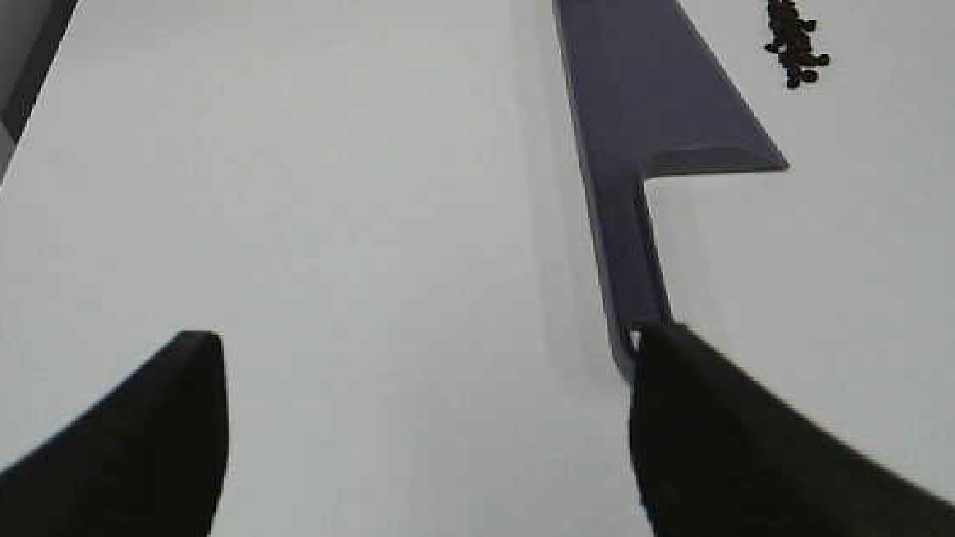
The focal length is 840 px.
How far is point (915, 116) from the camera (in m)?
0.50
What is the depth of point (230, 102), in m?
0.53
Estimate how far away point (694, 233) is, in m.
0.45
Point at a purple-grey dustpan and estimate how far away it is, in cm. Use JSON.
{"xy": [649, 87], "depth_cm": 52.5}
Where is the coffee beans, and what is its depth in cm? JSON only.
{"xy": [797, 41], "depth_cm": 54.8}
